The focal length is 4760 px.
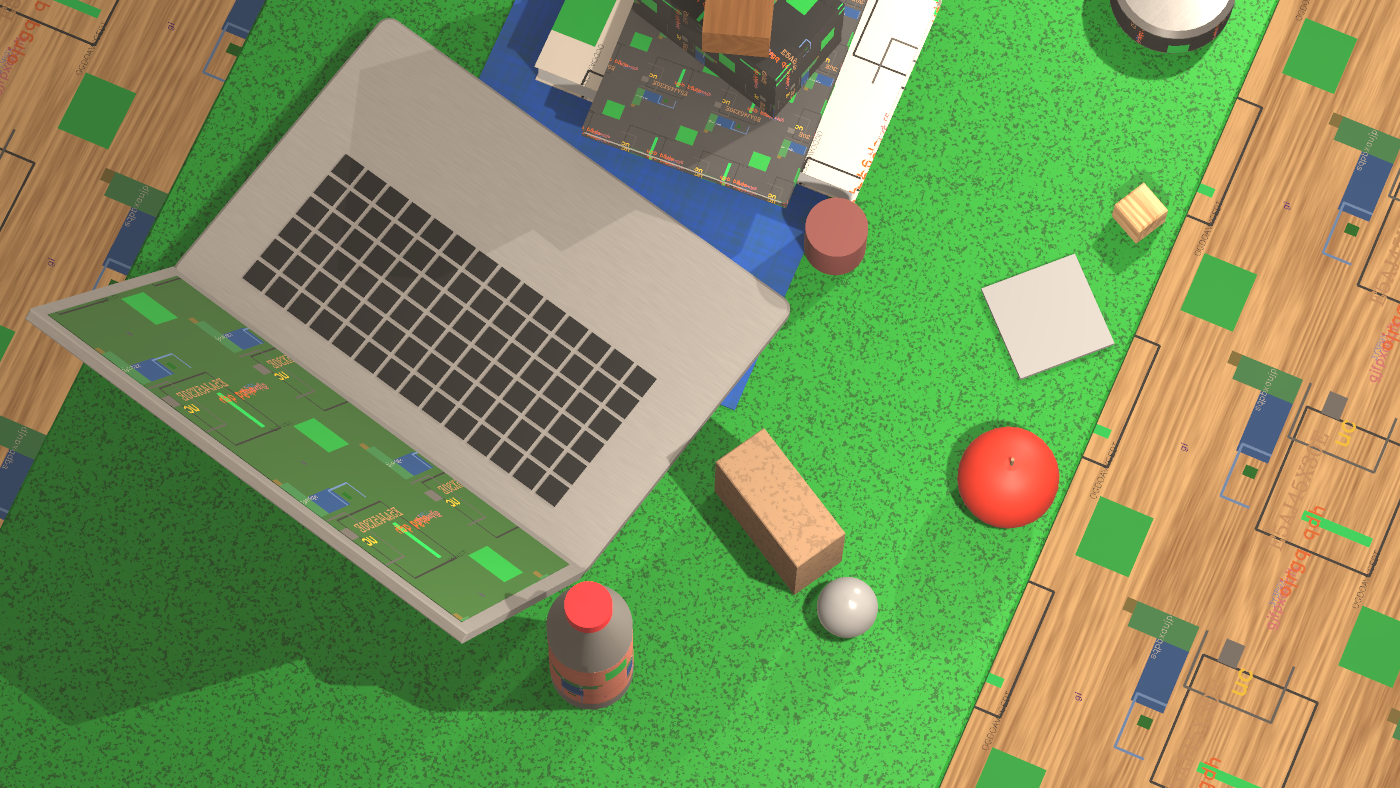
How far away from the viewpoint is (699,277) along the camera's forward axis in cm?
318.1

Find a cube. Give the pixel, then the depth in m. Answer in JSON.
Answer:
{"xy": [1139, 213], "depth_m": 3.183}

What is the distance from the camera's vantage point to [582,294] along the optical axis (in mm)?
3177

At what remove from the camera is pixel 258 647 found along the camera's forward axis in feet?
10.215

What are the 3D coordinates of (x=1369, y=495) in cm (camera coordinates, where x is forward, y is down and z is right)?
(394.5, 8.4, 55.5)

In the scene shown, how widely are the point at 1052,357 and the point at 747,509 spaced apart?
0.243 meters

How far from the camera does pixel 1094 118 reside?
10.600 feet

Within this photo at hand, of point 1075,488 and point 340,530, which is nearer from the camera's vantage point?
point 340,530

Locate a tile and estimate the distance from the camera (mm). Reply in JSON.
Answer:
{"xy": [1047, 316], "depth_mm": 3184}

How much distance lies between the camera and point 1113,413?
3.964m

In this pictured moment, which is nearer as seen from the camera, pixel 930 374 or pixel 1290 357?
pixel 930 374

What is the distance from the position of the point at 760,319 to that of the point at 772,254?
5.1 centimetres

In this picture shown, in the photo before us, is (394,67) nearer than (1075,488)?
Yes

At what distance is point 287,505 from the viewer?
115.93 inches

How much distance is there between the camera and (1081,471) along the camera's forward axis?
12.955ft

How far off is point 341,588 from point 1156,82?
65.3 centimetres

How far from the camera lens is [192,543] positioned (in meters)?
3.135

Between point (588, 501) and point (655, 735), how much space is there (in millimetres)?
162

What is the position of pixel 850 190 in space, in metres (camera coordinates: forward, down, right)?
(3.186, -0.136, 0.101)
